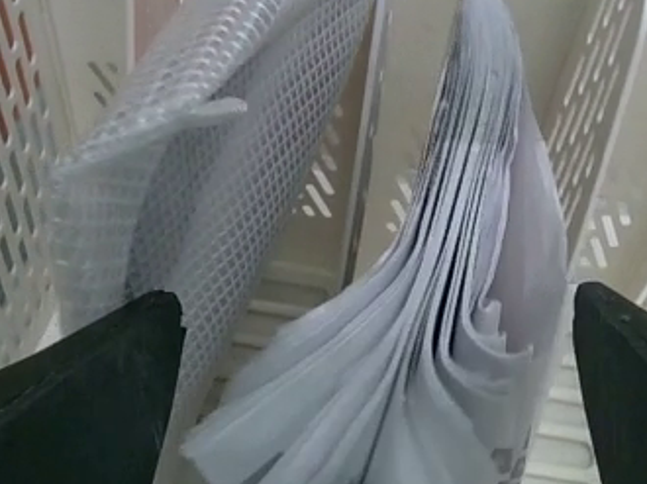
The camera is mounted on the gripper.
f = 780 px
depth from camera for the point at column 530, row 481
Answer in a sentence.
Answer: Relative to the camera, the point at column 530, row 481 sits at a depth of 399 millimetres.
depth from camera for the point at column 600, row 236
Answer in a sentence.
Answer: Relative to the camera, the point at column 600, row 236 sits at a depth of 415 millimetres.
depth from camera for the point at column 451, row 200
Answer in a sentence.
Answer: Relative to the camera, the point at column 451, row 200 sits at a depth of 144 millimetres.
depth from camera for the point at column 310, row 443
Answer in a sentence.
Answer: Relative to the camera, the point at column 310, row 443 sits at a depth of 136 millimetres.
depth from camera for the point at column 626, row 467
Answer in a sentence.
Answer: Relative to the camera, the point at column 626, row 467 sits at a depth of 112 millimetres.
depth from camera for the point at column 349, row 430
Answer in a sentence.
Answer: Relative to the camera, the point at column 349, row 430 sits at a depth of 137 millimetres.
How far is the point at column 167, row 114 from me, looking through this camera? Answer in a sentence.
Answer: Relative to the camera, the point at column 167, row 114 sits at a depth of 127 millimetres.
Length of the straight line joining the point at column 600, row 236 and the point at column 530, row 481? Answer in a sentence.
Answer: A straight line from the point at column 600, row 236 to the point at column 530, row 481 would be 136 millimetres long.
